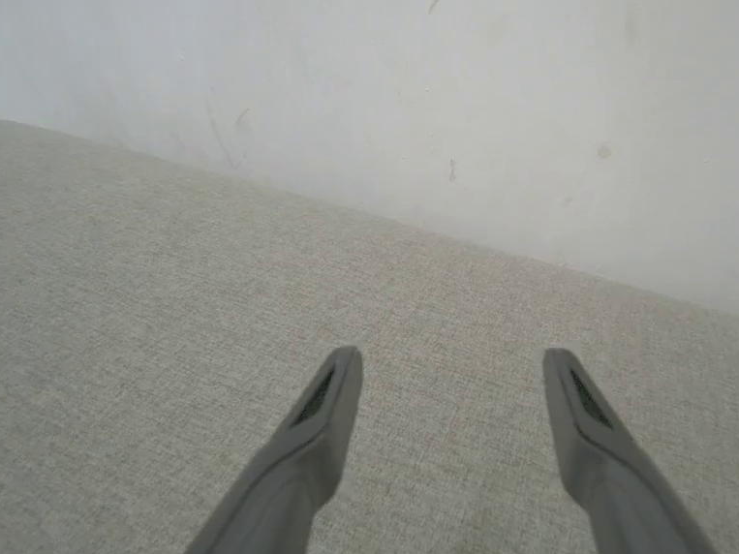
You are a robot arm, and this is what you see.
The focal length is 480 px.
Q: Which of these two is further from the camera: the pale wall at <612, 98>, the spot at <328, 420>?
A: Farther: the pale wall at <612, 98>
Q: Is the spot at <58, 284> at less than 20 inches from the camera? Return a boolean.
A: true
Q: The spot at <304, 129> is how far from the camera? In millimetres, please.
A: That's 485 millimetres.
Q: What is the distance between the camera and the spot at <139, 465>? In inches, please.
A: 7 inches, roughly.
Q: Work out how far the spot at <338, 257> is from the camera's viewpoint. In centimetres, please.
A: That's 28 centimetres.
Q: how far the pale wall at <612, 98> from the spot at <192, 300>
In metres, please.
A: Close to 0.31 metres.
